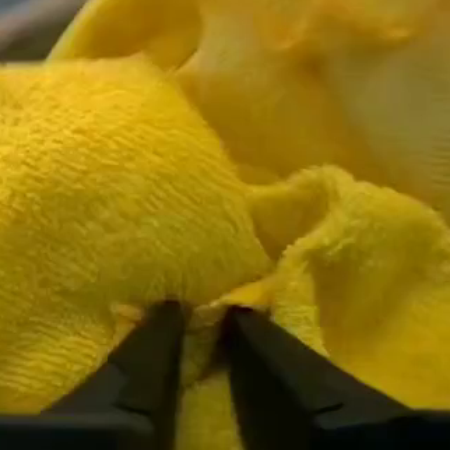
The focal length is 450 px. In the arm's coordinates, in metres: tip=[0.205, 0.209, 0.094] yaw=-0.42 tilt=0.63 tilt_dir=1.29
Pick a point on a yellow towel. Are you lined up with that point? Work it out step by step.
Yellow towel: at (204, 302)
Going straight down, the gripper lands at: (208, 326)
Offset right in the picture: about -0.001 m
Offset up in the picture: about 0.004 m
Picture right, in the arm's axes = (cos(yaw), sin(yaw)) = (cos(-0.42), sin(-0.42)) = (0.913, -0.408)
Picture up, in the arm's axes = (-sin(yaw), cos(yaw)) = (0.408, 0.913)
Move = offset right * picture right + offset up * picture up = -0.001 * (0.913, -0.408) + 0.004 * (0.408, 0.913) = (0.001, 0.004) m
New position = tip + move = (0.205, 0.209) + (0.001, 0.004) = (0.206, 0.213) m
Distance to move = sqrt(0.001^2 + 0.004^2) = 0.004 m
Lined up (within 0.02 m)? 0.004 < 0.02, so yes
